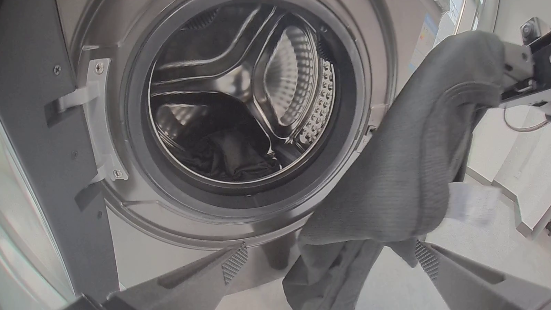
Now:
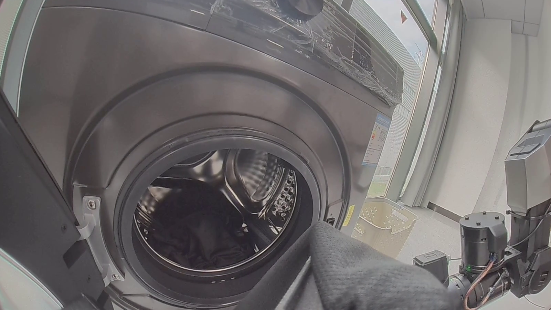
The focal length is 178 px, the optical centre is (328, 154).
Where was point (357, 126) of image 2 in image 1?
[407, 17]
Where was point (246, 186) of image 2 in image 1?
[275, 107]
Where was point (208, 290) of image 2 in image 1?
[229, 202]
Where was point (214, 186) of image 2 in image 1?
[242, 103]
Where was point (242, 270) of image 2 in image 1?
[268, 184]
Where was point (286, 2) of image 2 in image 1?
out of view
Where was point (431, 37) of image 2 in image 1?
out of view
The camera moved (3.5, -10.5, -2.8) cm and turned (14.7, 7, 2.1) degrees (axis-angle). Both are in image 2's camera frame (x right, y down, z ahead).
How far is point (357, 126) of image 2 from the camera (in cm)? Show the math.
Same point in image 1: (407, 17)
Lens distortion: too large to triangulate
Depth ≈ 31.8 cm
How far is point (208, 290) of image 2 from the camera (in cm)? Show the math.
Same point in image 1: (229, 202)
Lens distortion: too large to triangulate
Depth ≈ 24.3 cm
